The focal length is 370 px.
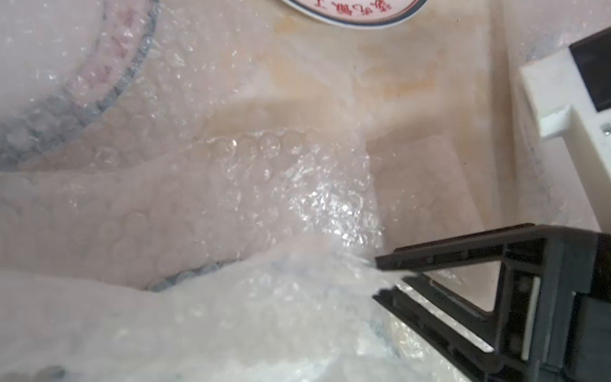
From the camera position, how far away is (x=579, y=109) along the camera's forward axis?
0.15m

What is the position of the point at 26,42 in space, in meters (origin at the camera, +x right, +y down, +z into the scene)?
(-0.137, -0.068, 0.188)

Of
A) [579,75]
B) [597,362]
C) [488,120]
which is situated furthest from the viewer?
[488,120]

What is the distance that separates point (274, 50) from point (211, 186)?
0.10m

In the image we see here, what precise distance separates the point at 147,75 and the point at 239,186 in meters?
0.07

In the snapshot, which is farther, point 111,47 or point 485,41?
point 485,41

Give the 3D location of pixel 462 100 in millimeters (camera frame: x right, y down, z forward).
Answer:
(122, -65, 283)

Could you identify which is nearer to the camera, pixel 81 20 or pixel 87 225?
pixel 87 225

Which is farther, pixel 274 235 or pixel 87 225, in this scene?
pixel 274 235

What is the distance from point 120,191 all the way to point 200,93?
0.223 ft

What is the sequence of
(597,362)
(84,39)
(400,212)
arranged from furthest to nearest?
(400,212) > (84,39) > (597,362)

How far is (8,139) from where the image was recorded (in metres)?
0.17

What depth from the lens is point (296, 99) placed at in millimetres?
235

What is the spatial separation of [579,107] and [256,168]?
0.16 metres

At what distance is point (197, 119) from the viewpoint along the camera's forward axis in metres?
0.21

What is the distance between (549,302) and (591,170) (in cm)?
6.7

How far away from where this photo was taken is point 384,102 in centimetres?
25.7

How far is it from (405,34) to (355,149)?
0.10 meters

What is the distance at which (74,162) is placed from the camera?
0.18 meters

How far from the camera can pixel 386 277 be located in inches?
8.22

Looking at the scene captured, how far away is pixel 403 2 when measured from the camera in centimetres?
27.2

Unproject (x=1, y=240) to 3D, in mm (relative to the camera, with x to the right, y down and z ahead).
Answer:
(-130, 21, 161)

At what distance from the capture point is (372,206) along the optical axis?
0.760ft
